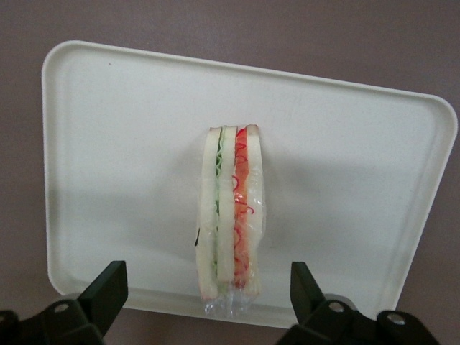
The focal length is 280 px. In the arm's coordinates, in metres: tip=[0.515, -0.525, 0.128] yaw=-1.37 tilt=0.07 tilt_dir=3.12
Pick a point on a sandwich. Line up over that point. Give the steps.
Sandwich: at (231, 219)
Where the gripper would land: (215, 240)
Gap right in the image ≈ 0.012 m
Gap up in the image ≈ 0.011 m
Image right, in the arm's axes = (cos(yaw), sin(yaw)) = (cos(-1.37), sin(-1.37)) = (0.199, -0.980)
Image up, in the arm's axes = (-sin(yaw), cos(yaw)) = (0.980, 0.199)
Move = gap right · image right + gap up · image up = 0.012 · (0.199, -0.980) + 0.011 · (0.980, 0.199) = (0.013, -0.010) m
Target = tip + move = (0.515, -0.525) + (0.013, -0.010) = (0.528, -0.535) m
Distance to move = √(0.013² + (-0.010)²) = 0.016 m
Lined up to begin with (within 0.02 m)? 0.016 < 0.02, so yes
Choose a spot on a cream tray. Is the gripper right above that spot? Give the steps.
Cream tray: at (116, 159)
Where the gripper would land: (215, 240)
Gap right in the image ≈ -0.101 m
Gap up in the image ≈ 0.043 m
Image right, in the arm's axes = (cos(yaw), sin(yaw)) = (cos(-1.37), sin(-1.37)) = (0.199, -0.980)
Image up, in the arm's axes = (-sin(yaw), cos(yaw)) = (0.980, 0.199)
Move = gap right · image right + gap up · image up = -0.101 · (0.199, -0.980) + 0.043 · (0.980, 0.199) = (0.022, 0.108) m
Target = tip + move = (0.515, -0.525) + (0.022, 0.108) = (0.537, -0.417) m
Distance to move = √(0.022² + 0.108²) = 0.110 m
Lined up (within 0.02 m)? 0.110 ≥ 0.02, so no
